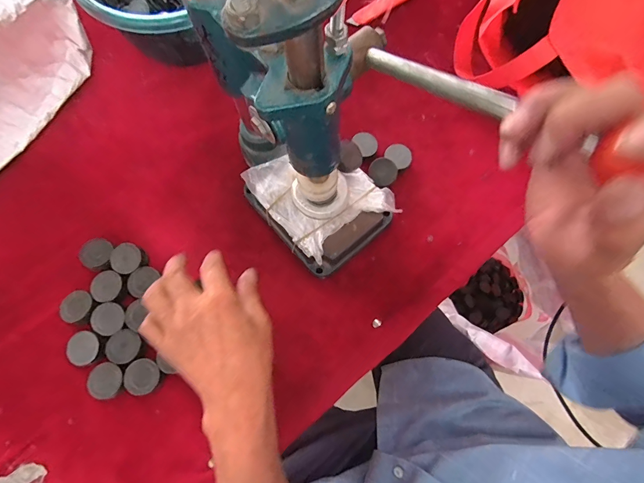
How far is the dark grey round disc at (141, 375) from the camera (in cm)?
34.6
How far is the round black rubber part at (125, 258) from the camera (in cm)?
38.0
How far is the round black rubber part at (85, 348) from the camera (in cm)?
35.2
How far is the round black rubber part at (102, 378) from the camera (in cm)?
34.4
